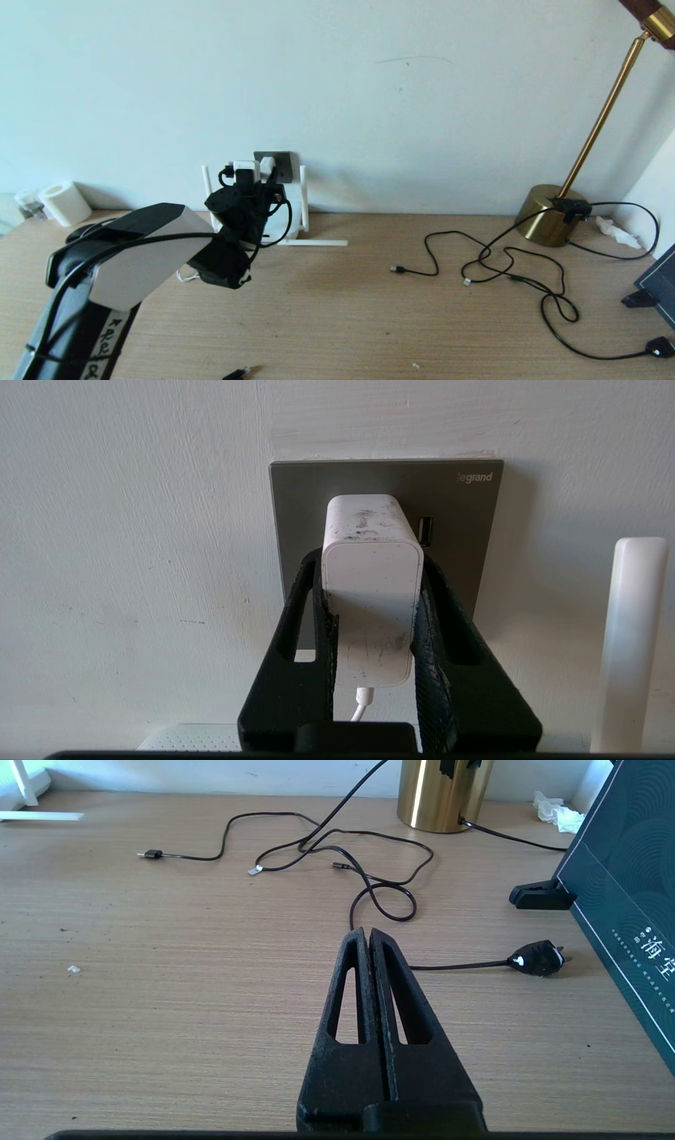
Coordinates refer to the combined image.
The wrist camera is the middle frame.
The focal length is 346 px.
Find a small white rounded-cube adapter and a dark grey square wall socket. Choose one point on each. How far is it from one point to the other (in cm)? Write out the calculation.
Small white rounded-cube adapter: at (370, 585), depth ≈ 10.6 cm
Dark grey square wall socket: at (453, 511), depth ≈ 13.7 cm
Difference across the image ≈ 4.6 cm
Depth difference = 13.7 - 10.6 = 3.1 cm
Total distance = √(difference across the image² + depth difference²) = √(4.6² + 3.1²) = 5.5 cm
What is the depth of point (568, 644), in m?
0.17
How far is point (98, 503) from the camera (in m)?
0.15
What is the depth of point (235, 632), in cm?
17.3
